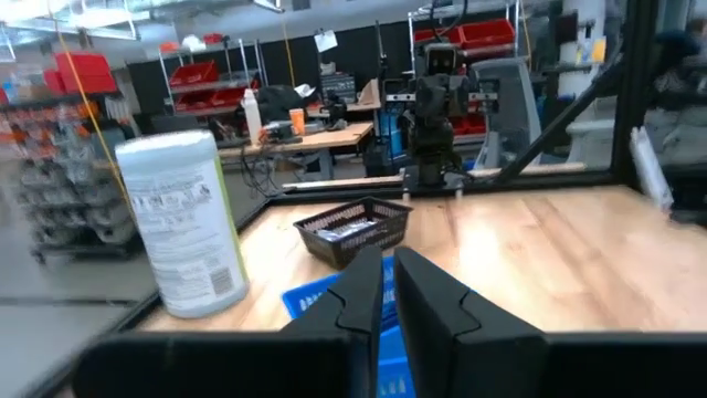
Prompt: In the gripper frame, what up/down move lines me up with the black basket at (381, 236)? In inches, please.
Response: 6.8 in down

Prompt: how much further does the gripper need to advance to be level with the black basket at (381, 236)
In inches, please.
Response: 15.2 in

